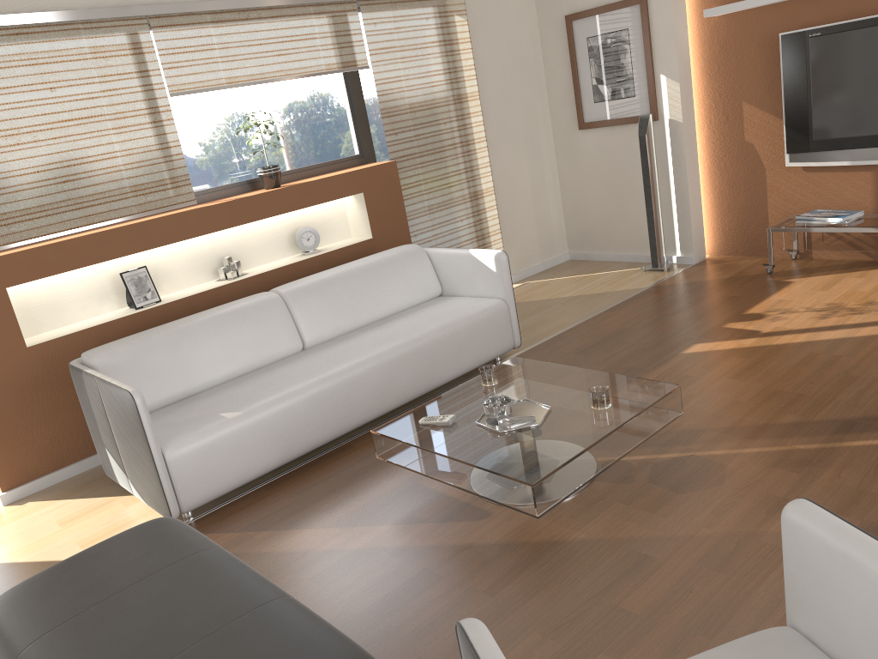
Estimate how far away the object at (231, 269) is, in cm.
471.1
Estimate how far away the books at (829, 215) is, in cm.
501.3
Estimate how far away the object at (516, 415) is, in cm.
303.2
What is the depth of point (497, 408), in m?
3.01
